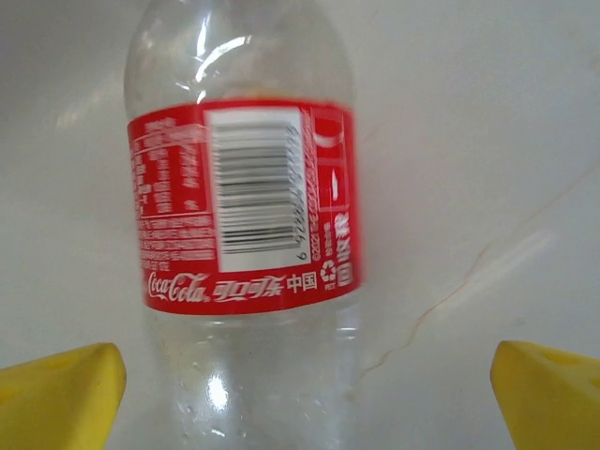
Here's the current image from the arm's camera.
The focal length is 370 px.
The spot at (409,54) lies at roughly 13.7 centimetres from the camera.
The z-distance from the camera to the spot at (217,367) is 14.2 centimetres.
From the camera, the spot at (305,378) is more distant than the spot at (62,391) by 7.0 centimetres.
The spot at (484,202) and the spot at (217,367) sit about 12.0 centimetres from each other.
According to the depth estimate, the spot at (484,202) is 13.9 centimetres from the camera.
